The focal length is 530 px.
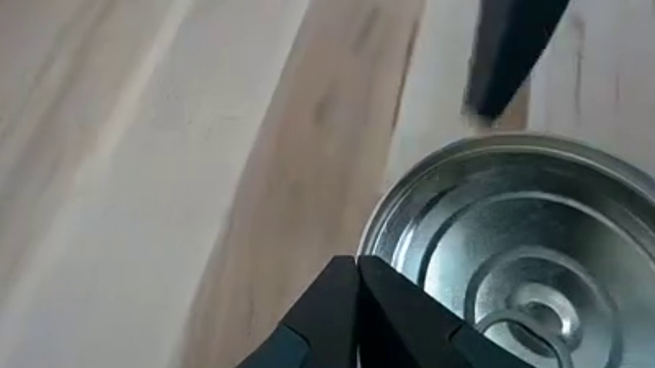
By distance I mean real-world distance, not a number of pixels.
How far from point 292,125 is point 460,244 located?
0.06 metres

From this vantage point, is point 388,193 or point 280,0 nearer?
point 388,193

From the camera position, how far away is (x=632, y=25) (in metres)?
0.18

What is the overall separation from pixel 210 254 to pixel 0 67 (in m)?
0.09

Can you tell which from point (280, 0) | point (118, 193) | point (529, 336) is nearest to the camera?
point (529, 336)

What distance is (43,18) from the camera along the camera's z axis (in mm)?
166

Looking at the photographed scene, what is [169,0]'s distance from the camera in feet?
0.56

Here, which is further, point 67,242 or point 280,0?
point 280,0

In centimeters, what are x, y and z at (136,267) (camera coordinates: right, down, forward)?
(-5.1, 2.2, 13.9)

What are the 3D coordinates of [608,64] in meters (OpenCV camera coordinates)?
(0.088, -0.038, 0.169)

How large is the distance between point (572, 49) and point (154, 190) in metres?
0.14

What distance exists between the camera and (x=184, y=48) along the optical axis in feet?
0.54

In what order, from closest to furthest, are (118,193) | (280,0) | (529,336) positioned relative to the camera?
1. (529,336)
2. (118,193)
3. (280,0)

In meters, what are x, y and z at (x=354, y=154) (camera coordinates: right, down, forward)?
(0.008, -0.008, 0.152)

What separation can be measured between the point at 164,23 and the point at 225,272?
8.3 cm

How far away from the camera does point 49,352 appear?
0.423 feet

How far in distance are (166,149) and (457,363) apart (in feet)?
0.37

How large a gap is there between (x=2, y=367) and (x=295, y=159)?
3.61 inches

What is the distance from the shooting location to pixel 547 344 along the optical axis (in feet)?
0.41

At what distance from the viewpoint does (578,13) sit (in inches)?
7.02

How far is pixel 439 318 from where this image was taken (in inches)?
3.02

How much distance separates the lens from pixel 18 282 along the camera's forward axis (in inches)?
5.33
